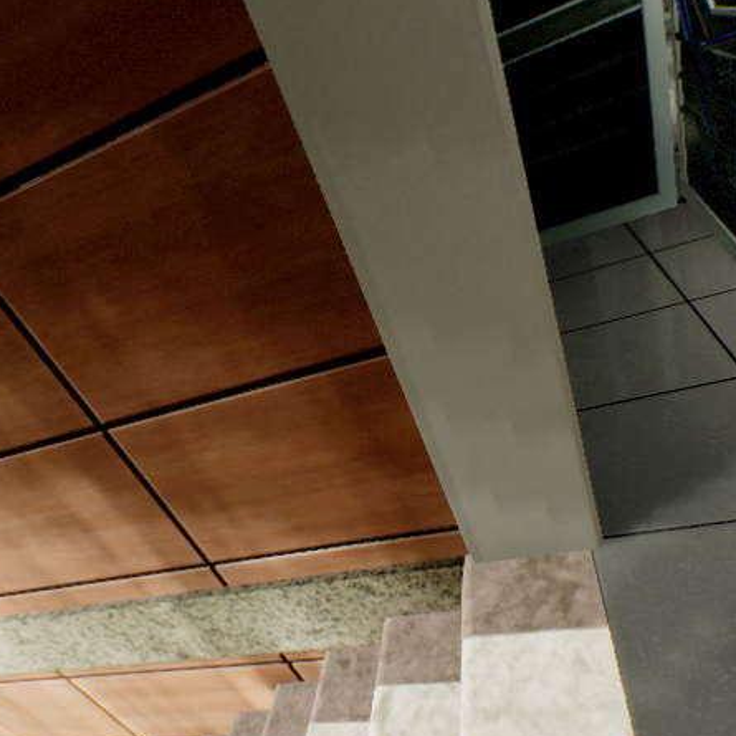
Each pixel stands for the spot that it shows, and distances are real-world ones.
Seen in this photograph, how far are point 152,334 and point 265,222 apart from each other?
35cm

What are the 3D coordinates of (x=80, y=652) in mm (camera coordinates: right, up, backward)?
(-1018, -1010, -1791)

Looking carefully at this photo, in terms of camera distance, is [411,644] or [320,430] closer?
[320,430]

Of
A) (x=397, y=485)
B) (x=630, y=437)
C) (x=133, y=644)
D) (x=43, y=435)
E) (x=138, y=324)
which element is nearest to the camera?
(x=138, y=324)

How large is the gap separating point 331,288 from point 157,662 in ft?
5.27

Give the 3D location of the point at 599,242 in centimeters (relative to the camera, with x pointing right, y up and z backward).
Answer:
(111, 59, -260)

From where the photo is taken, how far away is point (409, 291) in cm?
92

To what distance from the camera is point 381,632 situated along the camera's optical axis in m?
1.45

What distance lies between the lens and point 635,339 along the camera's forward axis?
1.80 meters

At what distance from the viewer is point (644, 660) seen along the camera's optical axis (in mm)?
923

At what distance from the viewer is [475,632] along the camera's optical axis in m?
1.09

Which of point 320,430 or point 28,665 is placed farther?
point 28,665

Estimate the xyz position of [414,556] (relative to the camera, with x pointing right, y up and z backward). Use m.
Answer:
(0.12, -0.49, -1.31)

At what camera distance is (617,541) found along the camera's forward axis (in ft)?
3.80

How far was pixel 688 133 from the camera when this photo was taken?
94.6 inches

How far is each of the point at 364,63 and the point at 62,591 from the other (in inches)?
68.7

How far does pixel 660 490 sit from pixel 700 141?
1.69 meters

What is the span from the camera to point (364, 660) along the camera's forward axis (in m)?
1.51

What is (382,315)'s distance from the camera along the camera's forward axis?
0.95 metres

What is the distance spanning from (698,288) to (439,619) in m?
1.49

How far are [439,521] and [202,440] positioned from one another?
59cm

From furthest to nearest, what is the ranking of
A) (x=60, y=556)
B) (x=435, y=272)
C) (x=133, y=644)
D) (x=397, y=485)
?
(x=133, y=644), (x=60, y=556), (x=397, y=485), (x=435, y=272)

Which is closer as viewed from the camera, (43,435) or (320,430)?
(320,430)
